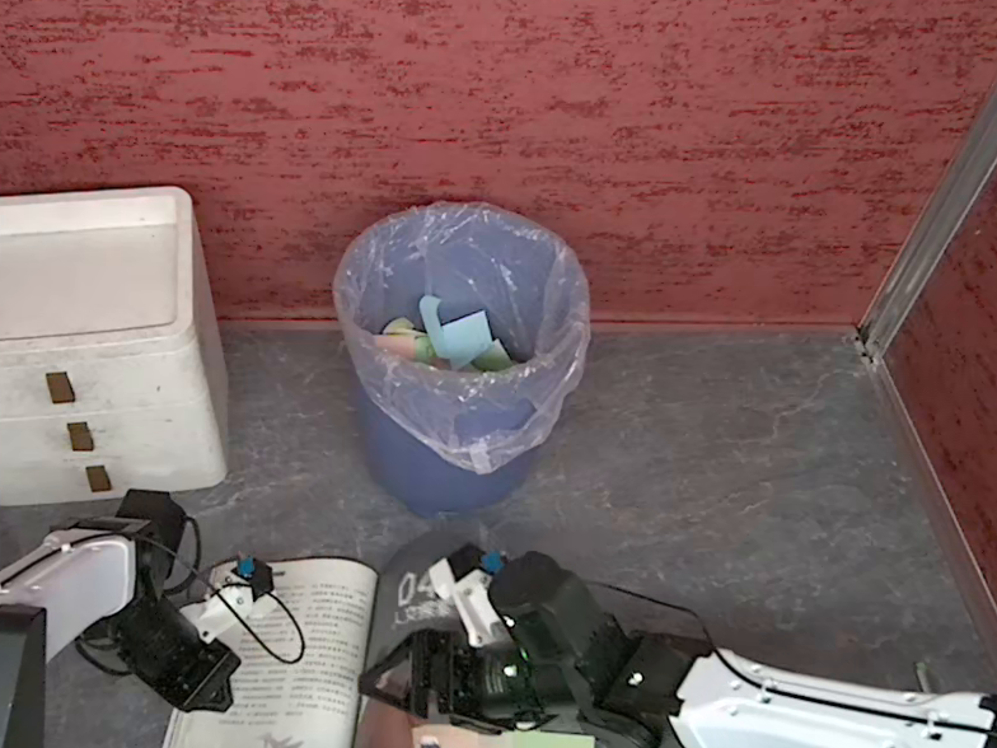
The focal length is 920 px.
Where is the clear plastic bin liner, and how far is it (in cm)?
(509, 275), 99.2 cm
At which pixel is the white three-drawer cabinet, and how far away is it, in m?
(73, 340), 0.876 m
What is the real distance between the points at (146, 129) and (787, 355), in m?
0.849
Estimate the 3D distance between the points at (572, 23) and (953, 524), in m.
0.741
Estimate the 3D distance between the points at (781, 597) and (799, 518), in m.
0.108
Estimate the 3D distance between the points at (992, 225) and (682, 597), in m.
0.556
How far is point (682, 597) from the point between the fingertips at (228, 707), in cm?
48.8
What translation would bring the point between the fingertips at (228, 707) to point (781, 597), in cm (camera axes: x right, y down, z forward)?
57.7, -8.9, 9.2
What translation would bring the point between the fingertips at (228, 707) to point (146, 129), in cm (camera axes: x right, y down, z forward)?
-11.7, -60.6, 13.9
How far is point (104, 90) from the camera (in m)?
1.003
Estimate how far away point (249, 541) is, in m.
1.029
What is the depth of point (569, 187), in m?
1.089
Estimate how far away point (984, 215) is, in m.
1.057
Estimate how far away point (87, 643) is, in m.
0.749
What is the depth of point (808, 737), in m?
0.529
